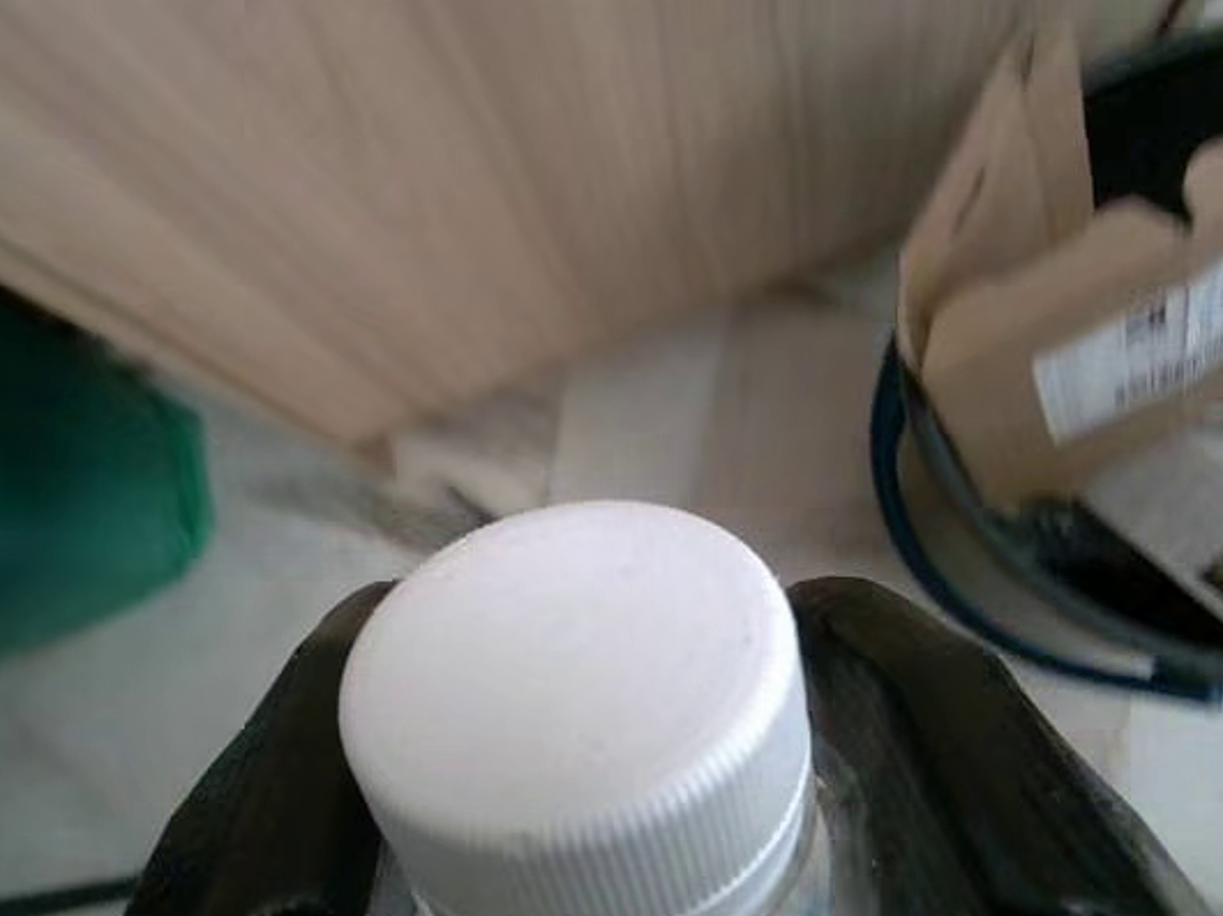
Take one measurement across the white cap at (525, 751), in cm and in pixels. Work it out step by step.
Physical size ≈ 3.1 cm
Opposite edges: (352, 768), (807, 724)
Size in pixels = sqrt((807 - 352)^2 + (768 - 724)^2) = 457 px
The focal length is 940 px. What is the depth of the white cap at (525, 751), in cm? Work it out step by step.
Depth = focal length * physical size / size in pixels = 940 * 3.1 / 457 = 6.4 cm
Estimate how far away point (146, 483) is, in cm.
82.0
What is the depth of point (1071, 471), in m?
0.52
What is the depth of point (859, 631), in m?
0.07
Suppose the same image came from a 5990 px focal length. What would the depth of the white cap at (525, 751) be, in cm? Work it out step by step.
Depth = focal length * physical size / size in pixels = 5990 * 3.1 / 457 = 40.6 cm
